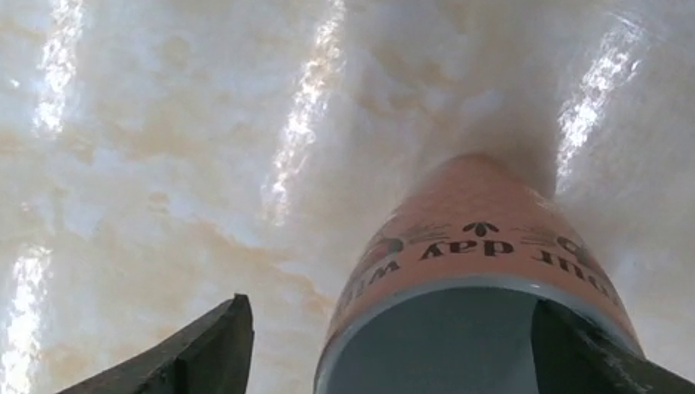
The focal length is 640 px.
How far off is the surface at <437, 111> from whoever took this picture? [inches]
7.6

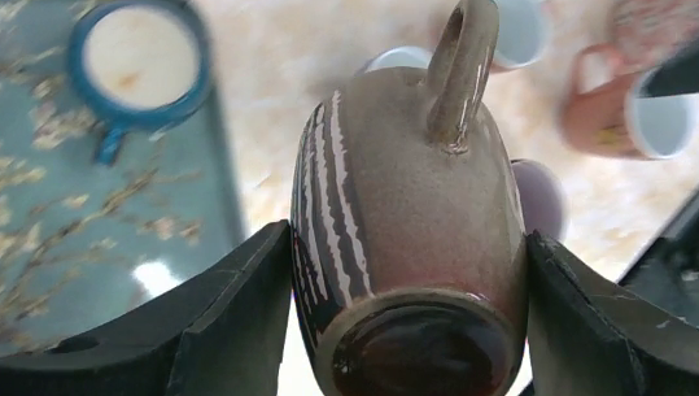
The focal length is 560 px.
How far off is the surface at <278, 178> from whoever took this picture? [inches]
17.6

